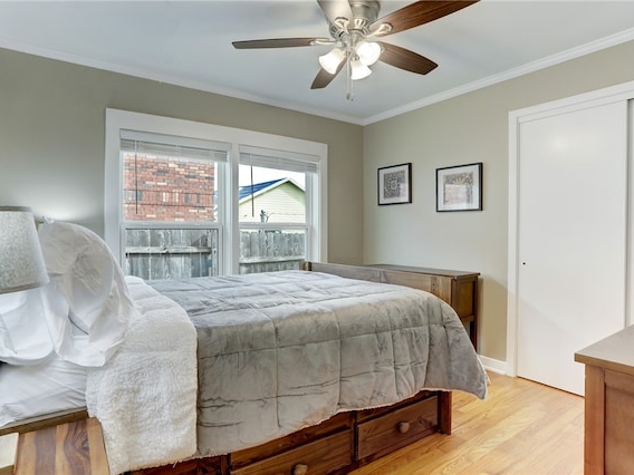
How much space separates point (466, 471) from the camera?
1825 millimetres

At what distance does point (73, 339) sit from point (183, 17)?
192 centimetres

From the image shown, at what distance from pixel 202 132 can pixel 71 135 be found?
38.5 inches

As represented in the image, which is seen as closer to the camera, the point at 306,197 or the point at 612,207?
the point at 612,207

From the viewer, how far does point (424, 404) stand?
206cm

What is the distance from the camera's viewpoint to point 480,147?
3.27 metres

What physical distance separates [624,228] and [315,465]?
2.41 meters

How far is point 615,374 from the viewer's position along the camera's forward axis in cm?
98

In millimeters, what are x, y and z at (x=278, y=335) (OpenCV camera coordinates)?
(-156, 391, 1506)

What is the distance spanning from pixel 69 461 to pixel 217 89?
9.93ft

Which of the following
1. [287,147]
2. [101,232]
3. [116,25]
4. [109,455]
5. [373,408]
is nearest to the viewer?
[109,455]

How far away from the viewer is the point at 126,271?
3009mm

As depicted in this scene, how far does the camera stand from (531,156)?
2.95 metres

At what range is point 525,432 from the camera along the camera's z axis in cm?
220

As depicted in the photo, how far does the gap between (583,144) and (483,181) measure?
0.73 meters

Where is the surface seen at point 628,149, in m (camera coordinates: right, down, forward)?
(2.01, -0.57, 2.49)

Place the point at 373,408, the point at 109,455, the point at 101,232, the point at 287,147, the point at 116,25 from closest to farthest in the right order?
the point at 109,455 < the point at 373,408 < the point at 116,25 < the point at 101,232 < the point at 287,147

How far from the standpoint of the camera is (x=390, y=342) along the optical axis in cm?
177

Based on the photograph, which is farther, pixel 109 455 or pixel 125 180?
pixel 125 180

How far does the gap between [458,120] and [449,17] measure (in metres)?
1.32

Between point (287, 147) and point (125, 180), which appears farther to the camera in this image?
point (287, 147)

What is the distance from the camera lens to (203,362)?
1323 mm

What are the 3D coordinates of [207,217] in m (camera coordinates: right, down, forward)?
(-1.00, -0.18, 3.40)
